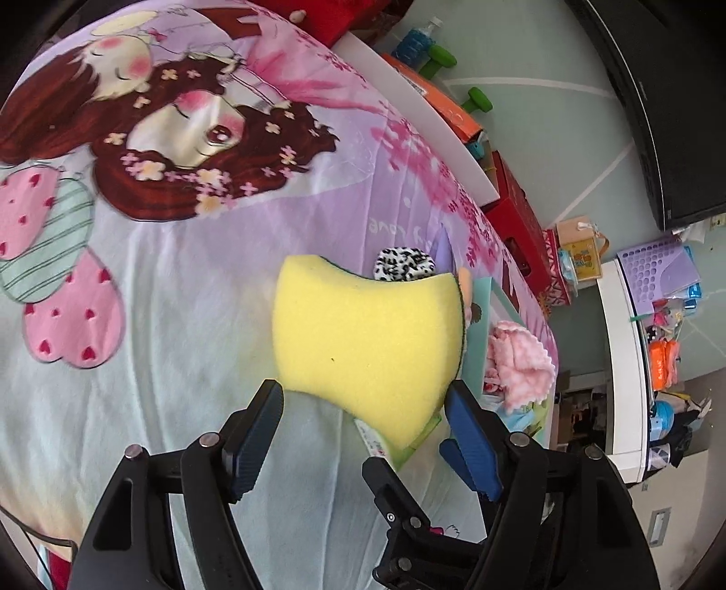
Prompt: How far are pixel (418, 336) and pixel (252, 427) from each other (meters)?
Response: 0.07 meters

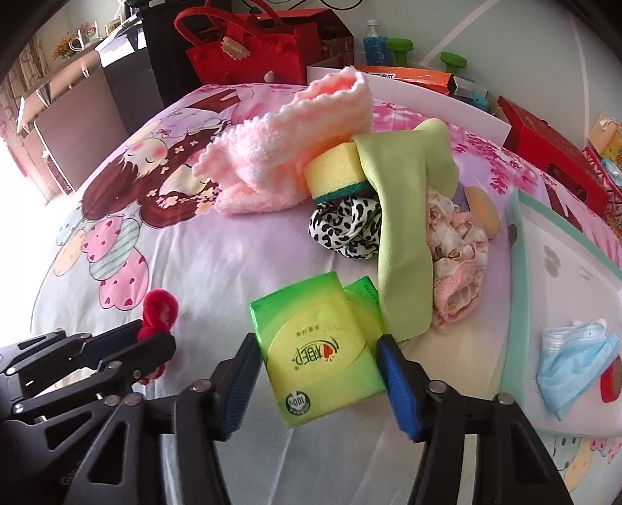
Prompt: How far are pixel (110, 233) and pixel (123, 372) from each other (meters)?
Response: 0.19 meters

